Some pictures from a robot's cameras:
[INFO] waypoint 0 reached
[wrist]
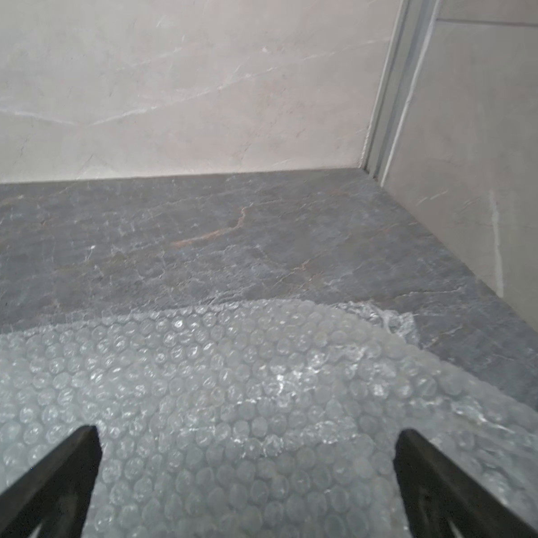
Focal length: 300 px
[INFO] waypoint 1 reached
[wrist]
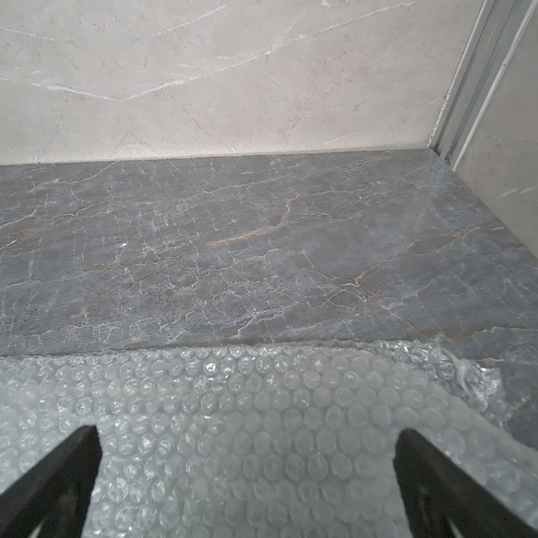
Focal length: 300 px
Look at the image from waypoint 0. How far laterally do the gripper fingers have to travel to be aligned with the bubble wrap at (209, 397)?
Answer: 2.9 cm to the left
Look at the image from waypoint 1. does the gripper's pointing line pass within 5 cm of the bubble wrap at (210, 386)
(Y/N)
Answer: N
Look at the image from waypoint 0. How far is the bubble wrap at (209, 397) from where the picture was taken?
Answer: 18.9 cm
